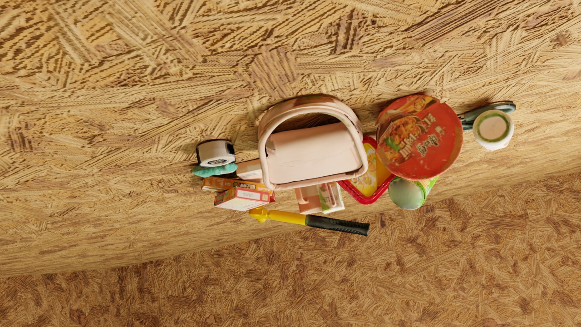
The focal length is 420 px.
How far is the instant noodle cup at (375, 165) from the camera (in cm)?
88.3
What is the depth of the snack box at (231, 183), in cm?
94.3
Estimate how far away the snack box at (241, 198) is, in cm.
92.6
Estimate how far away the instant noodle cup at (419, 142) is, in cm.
70.9
